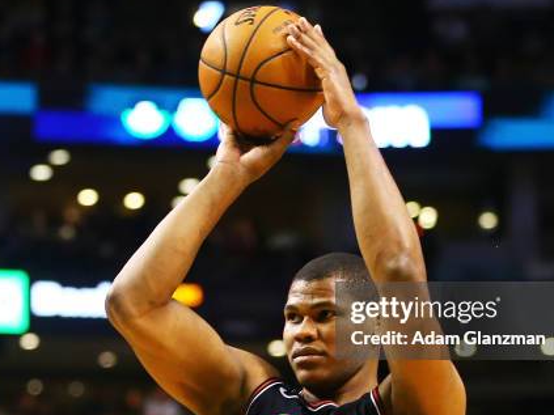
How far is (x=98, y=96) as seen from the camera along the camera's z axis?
104 ft

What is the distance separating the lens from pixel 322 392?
20.9ft

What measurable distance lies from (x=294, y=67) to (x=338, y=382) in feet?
2.90

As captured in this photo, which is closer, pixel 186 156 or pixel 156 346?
pixel 156 346

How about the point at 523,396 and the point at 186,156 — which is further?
the point at 523,396

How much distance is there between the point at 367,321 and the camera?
20.4 feet

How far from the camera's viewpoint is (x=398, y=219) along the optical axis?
5.64 metres

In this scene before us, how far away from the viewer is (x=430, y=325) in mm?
5600

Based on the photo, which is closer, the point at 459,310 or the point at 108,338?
the point at 459,310

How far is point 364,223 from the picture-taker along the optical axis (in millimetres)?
5693

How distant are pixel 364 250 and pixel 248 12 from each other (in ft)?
4.42

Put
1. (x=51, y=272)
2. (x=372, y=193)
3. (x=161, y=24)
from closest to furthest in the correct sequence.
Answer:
(x=372, y=193), (x=51, y=272), (x=161, y=24)

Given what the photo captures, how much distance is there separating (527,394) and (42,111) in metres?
11.7

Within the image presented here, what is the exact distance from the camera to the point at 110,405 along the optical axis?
38.5 meters

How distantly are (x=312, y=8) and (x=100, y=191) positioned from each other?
4.80 meters

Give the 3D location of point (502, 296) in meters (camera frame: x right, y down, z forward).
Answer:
(0.70, 0.28, 7.17)

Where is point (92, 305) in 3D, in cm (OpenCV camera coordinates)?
(-252, 134, 3132)

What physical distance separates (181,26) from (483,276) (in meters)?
8.56

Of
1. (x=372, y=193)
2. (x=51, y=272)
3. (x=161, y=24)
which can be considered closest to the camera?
(x=372, y=193)

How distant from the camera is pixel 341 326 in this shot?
20.4ft

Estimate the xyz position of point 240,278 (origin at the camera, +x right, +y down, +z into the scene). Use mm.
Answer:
(-509, 981, 31827)

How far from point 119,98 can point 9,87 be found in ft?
5.01

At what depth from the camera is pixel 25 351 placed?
40.7 meters
